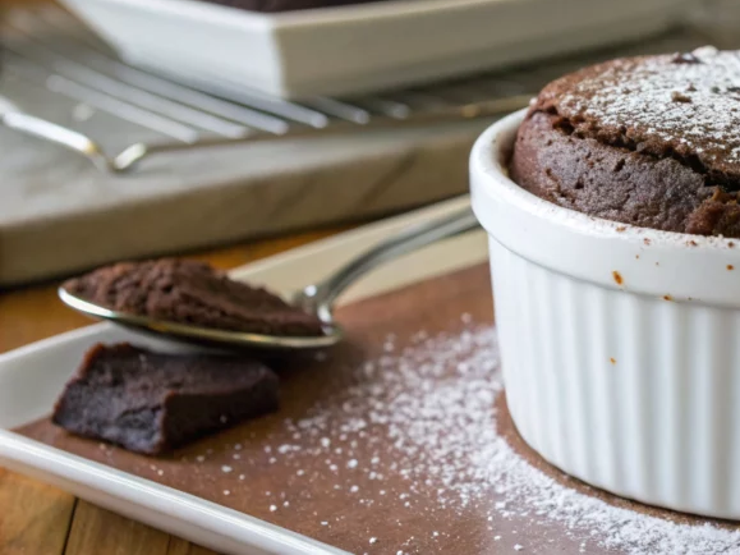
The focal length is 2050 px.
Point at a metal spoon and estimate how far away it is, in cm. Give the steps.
Location: (303, 297)
Endpoints: (88, 316), (476, 224)
Apparent size = sqrt((476 - 88)**2 + (316 - 224)**2) = 399 px
Real size ~ 7.3 cm
Depth = focal length * real size / apparent size = 2050 * 7.3 / 399 = 37.5 cm
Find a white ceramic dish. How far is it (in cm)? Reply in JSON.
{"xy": [391, 23], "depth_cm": 47.0}
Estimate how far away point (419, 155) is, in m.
0.449
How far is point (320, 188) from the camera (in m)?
0.436
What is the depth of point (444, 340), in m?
0.373
